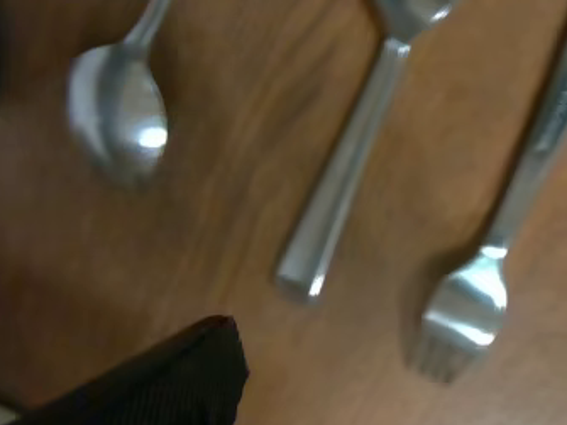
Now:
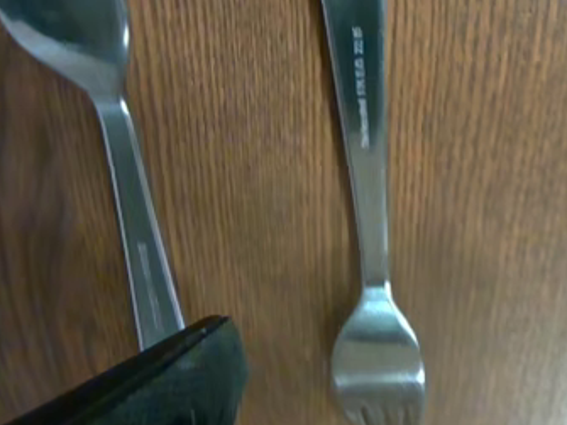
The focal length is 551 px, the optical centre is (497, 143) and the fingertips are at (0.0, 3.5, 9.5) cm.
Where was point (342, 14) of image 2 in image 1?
out of view
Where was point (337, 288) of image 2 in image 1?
[458, 242]
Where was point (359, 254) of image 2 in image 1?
[493, 223]
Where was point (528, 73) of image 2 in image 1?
out of view
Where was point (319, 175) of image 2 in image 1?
[492, 156]
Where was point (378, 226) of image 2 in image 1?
[517, 209]
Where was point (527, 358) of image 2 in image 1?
[560, 364]
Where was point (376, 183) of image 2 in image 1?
[533, 180]
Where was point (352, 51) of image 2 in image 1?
out of view
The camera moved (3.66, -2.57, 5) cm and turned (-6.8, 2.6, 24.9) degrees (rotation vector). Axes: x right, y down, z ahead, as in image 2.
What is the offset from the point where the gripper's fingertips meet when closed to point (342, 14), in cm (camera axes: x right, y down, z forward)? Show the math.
Match in image 1: out of view, so can't triangulate
Depth by eye ≈ 13.3 cm
Right of the camera = (x − centre x) × depth ÷ focal length = (342 − 497) × 13.3 ÷ 551 = -3.7 cm
Down from the camera = (y − centre y) × depth ÷ focal length = (14 − 143) × 13.3 ÷ 551 = -3.1 cm
From the fingertips = (right, down, depth) − fingertips = (-3.7, -3.1, 13.3) − (0.0, 3.5, 9.5) = (-3.7, -6.6, 3.8) cm
Between the fingers? no
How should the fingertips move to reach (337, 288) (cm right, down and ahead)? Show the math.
Match in image 1: (458, 242)
Lens distortion: small
Without the rotation = (458, 242) rotated by (6.8, -2.6, -24.9) degrees = (465, 190)
Parallax in x = 465 − 337 = 128 px
Pixels from centre = 465 − 497 = -32 px
Depth = (focal length × move right − pixels from centre × move ahead) ÷ parallax = (551 × 3.66 − (-32) × 5) ÷ 128 = (2016.66 − (-160)) ÷ 128 = 2176.66 ÷ 128 = 17.0 cm
Right of the camera = (x − centre x) × depth ÷ focal length = (337 − 497) × 17.0 ÷ 551 = -4.9 cm
Down from the camera = (y − centre y) × depth ÷ focal length = (288 − 143) × 17.0 ÷ 551 = 4.5 cm
From the fingertips = (right, down, depth) − fingertips = (-4.9, 4.5, 17.0) − (0.0, 3.5, 9.5) = (-4.9, 1.0, 7.5) cm
Between the fingers? no
